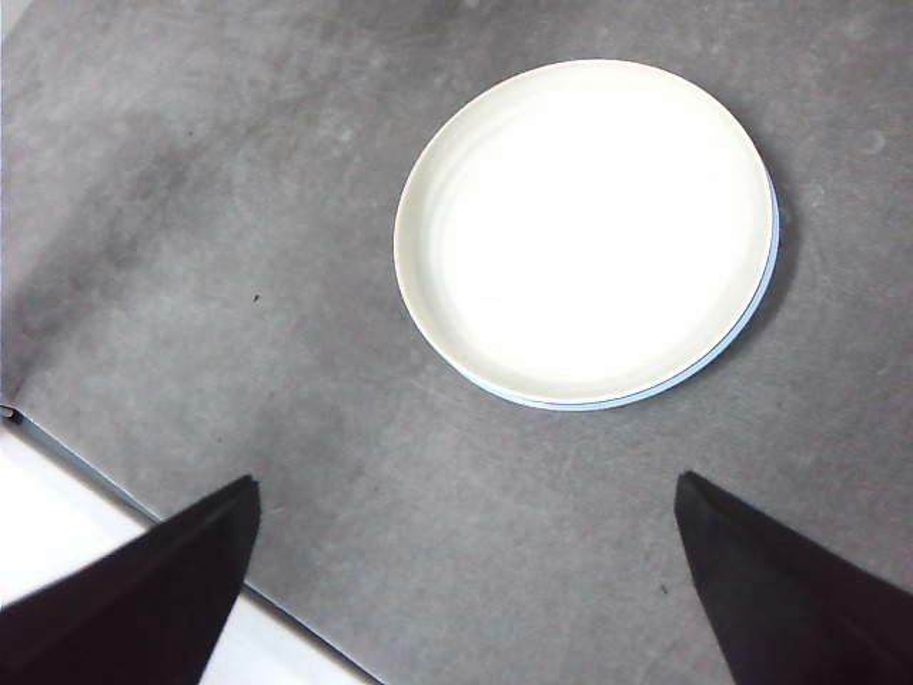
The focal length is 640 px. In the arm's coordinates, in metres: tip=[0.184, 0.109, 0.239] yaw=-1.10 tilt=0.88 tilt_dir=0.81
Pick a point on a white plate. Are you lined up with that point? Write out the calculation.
White plate: pixel (585, 230)
Going straight down, the gripper lands at: (634, 586)
Gap right in the picture ≈ -0.006 m
Gap up in the picture ≈ 0.194 m
Picture right, in the arm's axes = (cos(yaw), sin(yaw)) = (cos(-1.10), sin(-1.10)) = (0.454, -0.891)
Picture up, in the arm's axes = (-sin(yaw), cos(yaw)) = (0.891, 0.454)
Move = gap right * picture right + gap up * picture up = -0.006 * (0.454, -0.891) + 0.194 * (0.891, 0.454) = (0.170, 0.093) m
New position = tip + move = (0.184, 0.109) + (0.170, 0.093) = (0.354, 0.202) m
Distance to move = sqrt(0.170^2 + 0.093^2) = 0.194 m
Lined up (within 0.02 m)? 0.194 >= 0.02, so no
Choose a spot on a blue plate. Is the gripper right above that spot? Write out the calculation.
Blue plate: pixel (766, 278)
Going straight down, the gripper lands at: (634, 586)
Gap right in the picture ≈ 0.081 m
Gap up in the picture ≈ 0.138 m
Picture right, in the arm's axes = (cos(yaw), sin(yaw)) = (cos(-1.10), sin(-1.10)) = (0.454, -0.891)
Picture up, in the arm's axes = (-sin(yaw), cos(yaw)) = (0.891, 0.454)
Move = gap right * picture right + gap up * picture up = 0.081 * (0.454, -0.891) + 0.138 * (0.891, 0.454) = (0.160, -0.010) m
New position = tip + move = (0.184, 0.109) + (0.160, -0.010) = (0.344, 0.099) m
Distance to move = sqrt(0.160^2 + (-0.010)^2) = 0.160 m
Lined up (within 0.02 m)? 0.160 >= 0.02, so no
